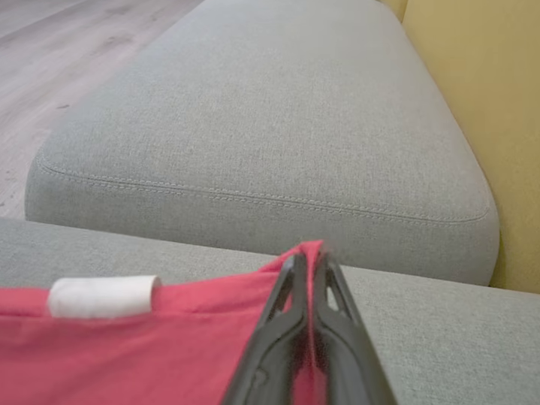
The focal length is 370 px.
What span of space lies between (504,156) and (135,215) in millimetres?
450

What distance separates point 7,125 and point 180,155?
977 millimetres

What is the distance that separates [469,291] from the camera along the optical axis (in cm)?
27.5

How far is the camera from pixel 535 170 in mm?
395

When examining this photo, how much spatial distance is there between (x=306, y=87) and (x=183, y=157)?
0.214 metres

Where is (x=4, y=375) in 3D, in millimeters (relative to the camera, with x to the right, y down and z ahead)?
(-123, 80, 173)

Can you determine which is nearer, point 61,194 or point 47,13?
point 61,194

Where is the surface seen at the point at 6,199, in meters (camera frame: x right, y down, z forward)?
(-0.584, -0.005, 0.873)

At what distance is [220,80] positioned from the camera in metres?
0.527

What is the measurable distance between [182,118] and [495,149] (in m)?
0.407

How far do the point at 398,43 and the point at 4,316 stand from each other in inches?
33.22

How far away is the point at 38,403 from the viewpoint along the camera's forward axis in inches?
6.36

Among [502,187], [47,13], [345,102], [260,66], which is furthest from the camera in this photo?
[47,13]

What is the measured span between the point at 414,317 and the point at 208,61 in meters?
0.487

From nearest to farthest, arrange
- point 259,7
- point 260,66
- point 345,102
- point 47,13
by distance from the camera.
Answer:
point 345,102
point 260,66
point 259,7
point 47,13

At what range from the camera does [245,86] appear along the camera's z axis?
1.687 feet

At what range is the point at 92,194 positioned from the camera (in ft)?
1.307

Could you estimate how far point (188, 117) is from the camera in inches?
17.79

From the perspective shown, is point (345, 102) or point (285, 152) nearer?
point (285, 152)

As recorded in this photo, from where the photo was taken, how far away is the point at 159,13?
2.159 m

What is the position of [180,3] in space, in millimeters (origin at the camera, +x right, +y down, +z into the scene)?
(-527, -1184, 2364)

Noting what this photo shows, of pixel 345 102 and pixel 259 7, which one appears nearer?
pixel 345 102

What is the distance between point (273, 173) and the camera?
1.308 ft
